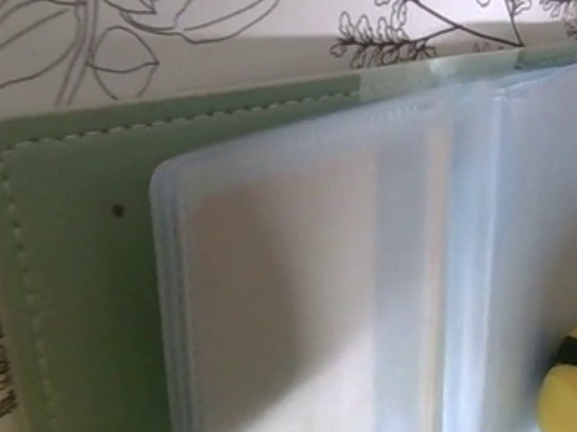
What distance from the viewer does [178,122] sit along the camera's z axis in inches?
3.86

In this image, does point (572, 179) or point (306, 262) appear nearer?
point (306, 262)

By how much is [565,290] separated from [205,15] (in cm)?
11.1

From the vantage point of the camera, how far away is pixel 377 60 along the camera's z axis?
119 mm

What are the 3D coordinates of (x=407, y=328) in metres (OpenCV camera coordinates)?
(0.022, 0.021, 0.130)

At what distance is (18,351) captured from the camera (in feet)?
0.30

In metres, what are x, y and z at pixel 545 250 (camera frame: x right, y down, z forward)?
(0.057, 0.008, 0.154)

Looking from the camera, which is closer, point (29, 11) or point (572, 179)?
point (29, 11)

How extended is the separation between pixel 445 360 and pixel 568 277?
0.140 feet

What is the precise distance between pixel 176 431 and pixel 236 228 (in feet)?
0.10

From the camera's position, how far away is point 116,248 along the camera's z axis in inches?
3.81

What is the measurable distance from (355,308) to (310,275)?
0.01m

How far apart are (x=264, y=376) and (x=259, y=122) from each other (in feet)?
0.13

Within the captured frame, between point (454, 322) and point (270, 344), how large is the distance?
0.05 metres

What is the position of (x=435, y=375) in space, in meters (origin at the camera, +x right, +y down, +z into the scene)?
(0.029, 0.032, 0.141)

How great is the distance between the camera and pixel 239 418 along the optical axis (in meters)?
0.11

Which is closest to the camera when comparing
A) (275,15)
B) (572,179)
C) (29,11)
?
(29,11)

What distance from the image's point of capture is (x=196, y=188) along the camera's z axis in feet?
0.29

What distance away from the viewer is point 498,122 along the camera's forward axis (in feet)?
0.43

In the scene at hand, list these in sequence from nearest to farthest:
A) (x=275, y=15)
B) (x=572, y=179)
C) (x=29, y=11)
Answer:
(x=29, y=11)
(x=275, y=15)
(x=572, y=179)

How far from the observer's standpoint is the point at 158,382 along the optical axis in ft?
0.35

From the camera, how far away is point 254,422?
0.11 metres
